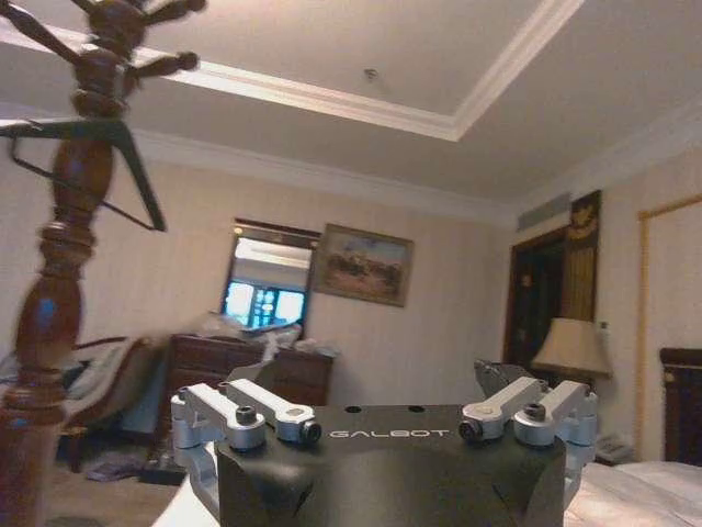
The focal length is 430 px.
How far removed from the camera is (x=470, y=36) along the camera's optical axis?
224.3cm

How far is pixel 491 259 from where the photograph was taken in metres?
4.07

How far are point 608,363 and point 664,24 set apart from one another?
1.78 metres

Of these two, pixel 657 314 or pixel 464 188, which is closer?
pixel 657 314

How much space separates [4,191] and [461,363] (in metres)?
4.07

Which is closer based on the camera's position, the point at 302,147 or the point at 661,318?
the point at 661,318

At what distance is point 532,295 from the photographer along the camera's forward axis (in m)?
3.84

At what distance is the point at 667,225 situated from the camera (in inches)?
93.72

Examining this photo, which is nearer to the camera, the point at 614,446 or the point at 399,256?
the point at 614,446

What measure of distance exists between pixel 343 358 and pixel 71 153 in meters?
3.21

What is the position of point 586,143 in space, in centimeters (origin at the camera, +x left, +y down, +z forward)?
(-155.7, -84.4, 286.9)

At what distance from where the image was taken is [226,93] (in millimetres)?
2889

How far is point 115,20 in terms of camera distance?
27.07 inches

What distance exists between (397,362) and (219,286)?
1.65m

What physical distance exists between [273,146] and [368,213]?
1005mm

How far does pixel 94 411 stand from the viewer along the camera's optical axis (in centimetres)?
265.2

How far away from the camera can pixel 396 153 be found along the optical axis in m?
3.41

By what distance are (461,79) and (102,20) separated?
2308 millimetres

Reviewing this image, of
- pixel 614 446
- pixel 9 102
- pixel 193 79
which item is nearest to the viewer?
pixel 614 446

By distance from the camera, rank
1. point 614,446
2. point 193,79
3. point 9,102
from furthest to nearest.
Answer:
point 9,102, point 193,79, point 614,446

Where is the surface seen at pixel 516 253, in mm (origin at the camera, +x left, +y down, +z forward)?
(-1492, -151, 3953)

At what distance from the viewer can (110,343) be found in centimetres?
336.4

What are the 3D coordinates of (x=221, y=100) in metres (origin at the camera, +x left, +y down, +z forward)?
(0.915, -1.170, 2.977)
